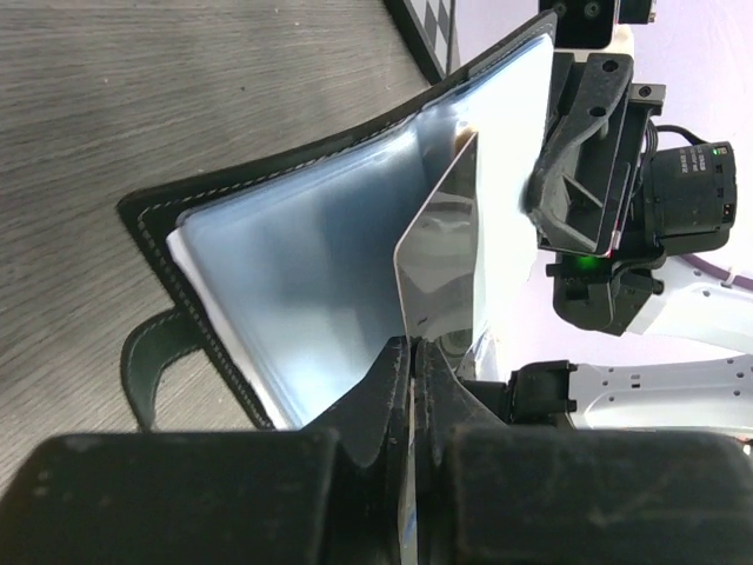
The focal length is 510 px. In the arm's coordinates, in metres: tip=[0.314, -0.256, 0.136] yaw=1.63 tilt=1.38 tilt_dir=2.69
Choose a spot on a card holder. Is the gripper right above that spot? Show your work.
Card holder: pixel (415, 126)
Where the gripper would land: (107, 349)
Offset right in the picture ~ -0.022 m (as if seen from straight overhead; perspective puts the point's pixel right of the landing spot)
Offset up in the picture ~ 0.056 m
Picture right, in the arm's axes = (cos(yaw), sin(yaw)) = (cos(1.63), sin(1.63)) = (-0.059, 0.998)
Picture up, in the arm's axes = (-sin(yaw), cos(yaw)) = (-0.998, -0.059)
Move = offset right * picture right + offset up * picture up = -0.022 * (-0.059, 0.998) + 0.056 * (-0.998, -0.059) = (-0.055, -0.025) m
New position = tip + move = (0.314, -0.256) + (-0.055, -0.025) = (0.259, -0.281) m
Distance to move = sqrt((-0.055)**2 + (-0.025)**2) = 0.060 m
Lined up (within 0.02 m)? 0.060 >= 0.02, so no
